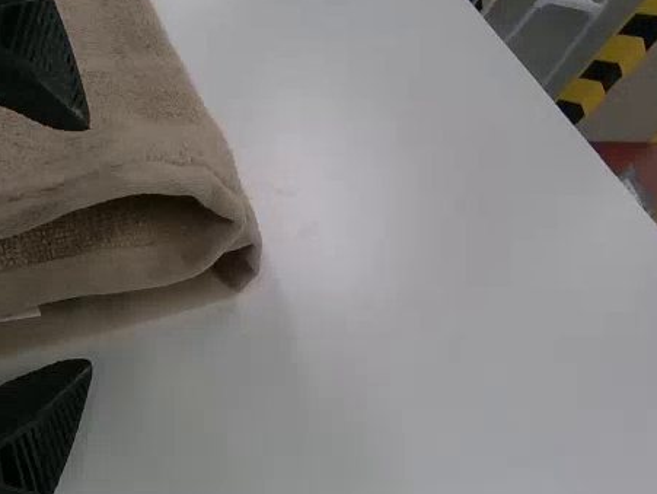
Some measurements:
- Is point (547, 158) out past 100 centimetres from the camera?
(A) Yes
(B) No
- B
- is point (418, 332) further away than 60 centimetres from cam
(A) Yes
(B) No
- B
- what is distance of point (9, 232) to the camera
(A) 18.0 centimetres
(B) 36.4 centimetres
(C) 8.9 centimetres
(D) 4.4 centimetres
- A
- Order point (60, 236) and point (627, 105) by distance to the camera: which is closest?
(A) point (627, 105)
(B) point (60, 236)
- B
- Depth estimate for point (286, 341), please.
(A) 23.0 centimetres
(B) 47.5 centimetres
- A
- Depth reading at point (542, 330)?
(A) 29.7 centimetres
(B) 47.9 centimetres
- A
